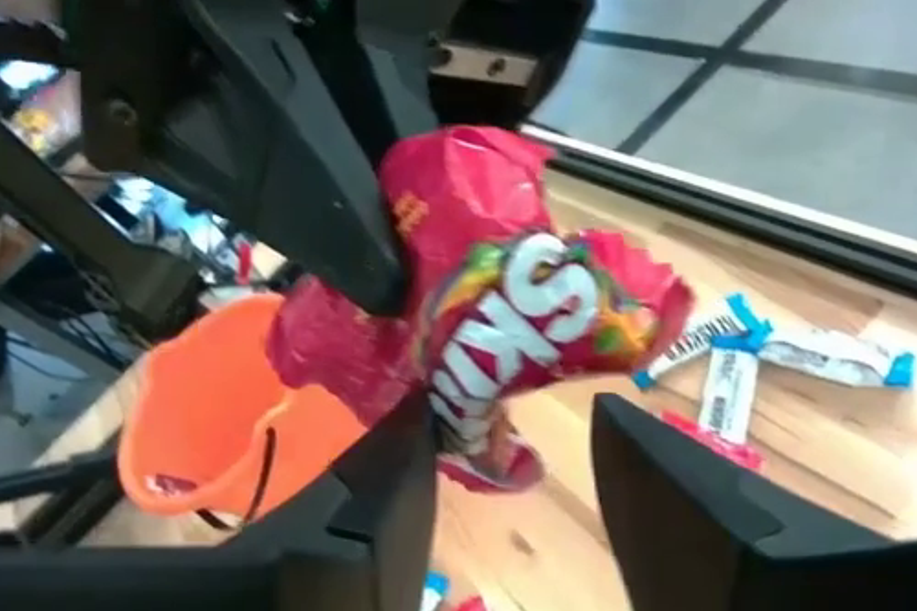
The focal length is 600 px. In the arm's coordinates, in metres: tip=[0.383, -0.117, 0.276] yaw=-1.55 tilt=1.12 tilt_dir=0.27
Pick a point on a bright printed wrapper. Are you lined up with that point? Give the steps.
Bright printed wrapper: at (540, 307)
Going straight down, the gripper lands at: (532, 427)
Error right in the image ≈ 0.013 m
Error up in the image ≈ 0.003 m
Image right, in the arm's axes = (cos(yaw), sin(yaw)) = (cos(-1.55), sin(-1.55)) = (0.021, -1.000)
Image up, in the arm's axes = (-sin(yaw), cos(yaw)) = (1.000, 0.021)
Move = error right · image right + error up · image up = 0.013 · (0.021, -1.000) + 0.003 · (1.000, 0.021) = (0.003, -0.013) m
Goal = tip + move = (0.383, -0.117) + (0.003, -0.013) = (0.386, -0.130) m
Distance to move = √(0.003² + (-0.013)²) = 0.013 m
Lined up (within 0.02 m)? 0.013 < 0.02, so yes
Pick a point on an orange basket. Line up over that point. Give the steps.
Orange basket: at (233, 435)
Going straight down, the gripper lands at: (532, 427)
Error right in the image ≈ -0.347 m
Error up in the image ≈ 0.194 m
Image right, in the arm's axes = (cos(yaw), sin(yaw)) = (cos(-1.55), sin(-1.55)) = (0.021, -1.000)
Image up, in the arm's axes = (-sin(yaw), cos(yaw)) = (1.000, 0.021)
Move = error right · image right + error up · image up = -0.347 · (0.021, -1.000) + 0.194 · (1.000, 0.021) = (0.187, 0.351) m
Goal = tip + move = (0.383, -0.117) + (0.187, 0.351) = (0.570, 0.234) m
Distance to move = √(0.187² + 0.351²) = 0.398 m
Lined up before the move (within 0.02 m)? 0.398 ≥ 0.02, so no
